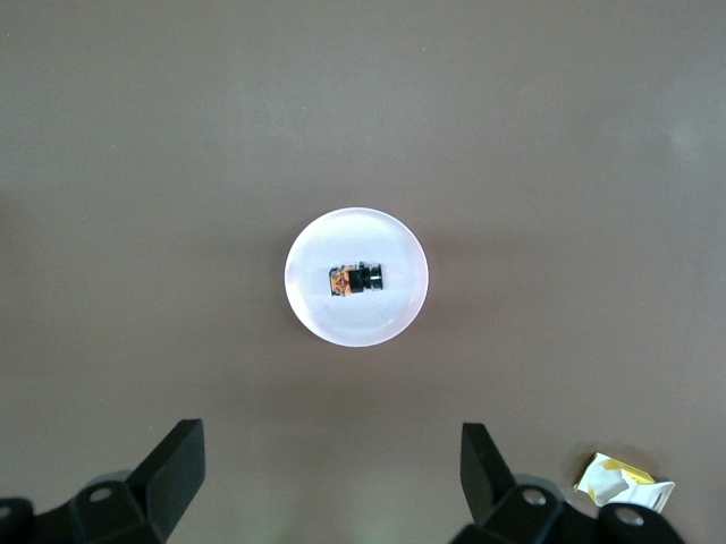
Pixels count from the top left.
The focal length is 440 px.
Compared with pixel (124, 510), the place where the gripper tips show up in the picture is higher.
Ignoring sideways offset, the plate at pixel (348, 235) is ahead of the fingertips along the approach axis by 415 mm.
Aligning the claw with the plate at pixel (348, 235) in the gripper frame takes 7 mm left and 62 mm up.
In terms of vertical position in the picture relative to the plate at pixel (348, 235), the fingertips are further down.
